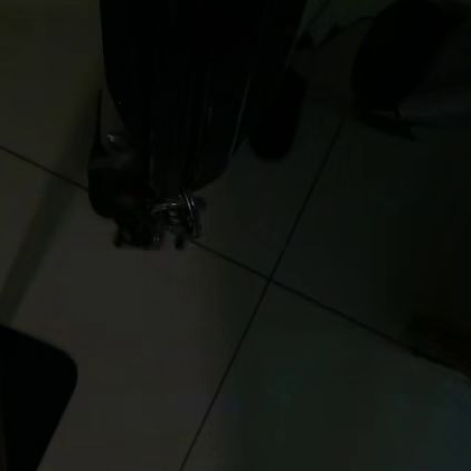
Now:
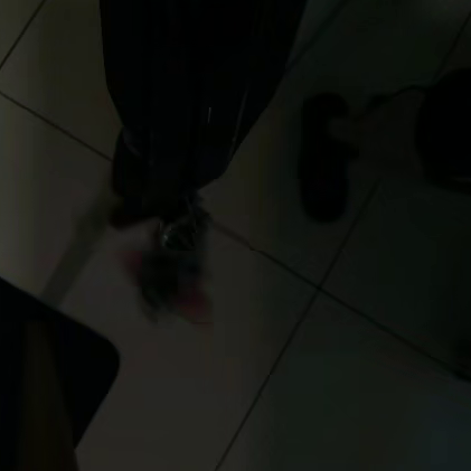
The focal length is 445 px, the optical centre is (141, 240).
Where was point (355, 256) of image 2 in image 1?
[304, 244]
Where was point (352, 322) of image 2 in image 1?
[306, 310]
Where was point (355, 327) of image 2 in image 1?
[309, 314]
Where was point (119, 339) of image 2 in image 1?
[74, 349]
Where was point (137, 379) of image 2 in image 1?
[96, 387]
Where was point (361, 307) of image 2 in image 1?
[314, 294]
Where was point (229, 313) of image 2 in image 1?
[183, 313]
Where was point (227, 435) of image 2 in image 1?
[191, 431]
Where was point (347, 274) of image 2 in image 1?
[298, 263]
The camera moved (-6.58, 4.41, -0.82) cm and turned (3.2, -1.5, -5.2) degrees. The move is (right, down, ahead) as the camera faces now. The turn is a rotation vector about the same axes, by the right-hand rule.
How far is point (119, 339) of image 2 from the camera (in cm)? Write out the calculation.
Same point in image 1: (74, 349)
Lens distortion: small
Without the rotation = (74, 349) rotated by (-3.2, 1.5, 5.2) degrees = (74, 369)
Shift in x = 74 - 119 = -45 px
Pixels from centre = 74 - 141 = -67 px
Depth = (focal length * move right - pixels from centre * move ahead) / shift = (445 * (-6.58) - (-67) * (-0.82)) / (-45) = (-2928.1 - 54.94) / (-45) = -2983.04 / (-45) = 66.3 cm
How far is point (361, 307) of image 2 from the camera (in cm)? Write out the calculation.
Same point in image 1: (314, 294)
Lens distortion: small
Without the rotation = (314, 294) rotated by (-3.2, 1.5, 5.2) degrees = (322, 336)
Shift in x = 322 - 361 = -39 px
Pixels from centre = 322 - 141 = 181 px
Depth = (focal length * move right - pixels from centre * move ahead) / shift = (445 * (-6.58) - 181 * (-0.82)) / (-39) = (-2928.1 - (-148.42)) / (-39) = -2779.68 / (-39) = 71.3 cm
